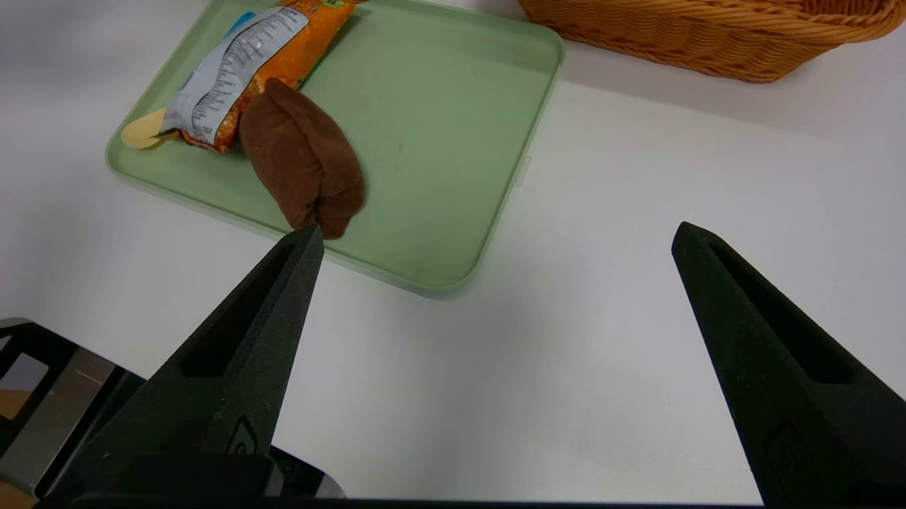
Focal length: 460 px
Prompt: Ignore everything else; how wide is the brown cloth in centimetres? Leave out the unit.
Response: 7.1

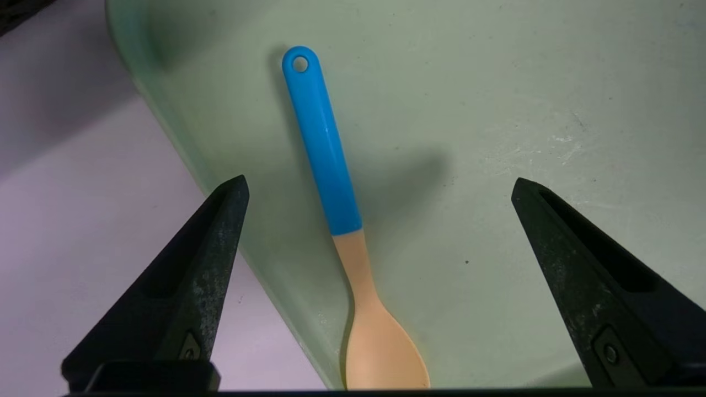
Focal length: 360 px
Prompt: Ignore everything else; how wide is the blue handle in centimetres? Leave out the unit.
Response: 1.4

